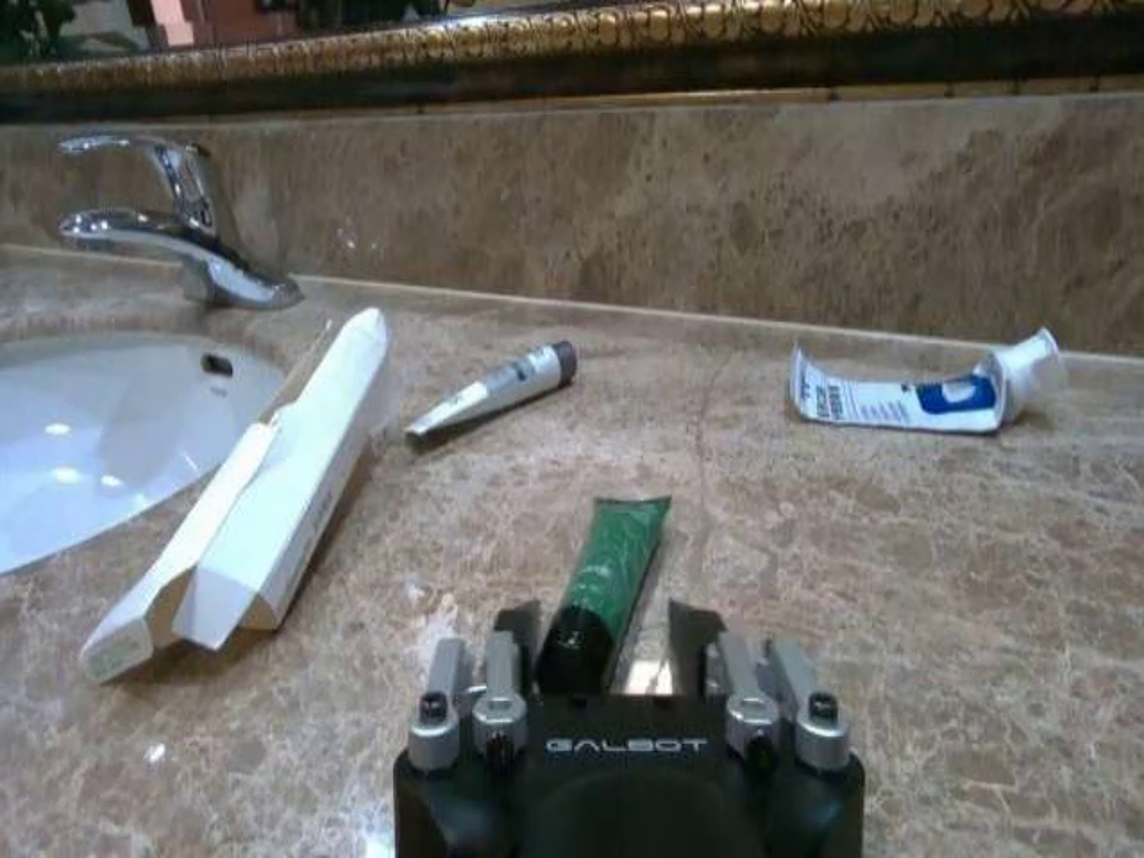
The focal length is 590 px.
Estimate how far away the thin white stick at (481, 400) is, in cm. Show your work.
True size ≈ 11.6 cm
Opposite edges: (412, 435), (574, 354)
Size in pixels = √((574 - 412)² + (435 - 354)²) = 181 px
Depth = focal length × true size / size in pixels = 590 × 11.6 / 181 = 37.8 cm
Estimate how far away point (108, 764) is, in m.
0.193
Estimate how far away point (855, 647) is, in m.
0.217
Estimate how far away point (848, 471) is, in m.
0.305
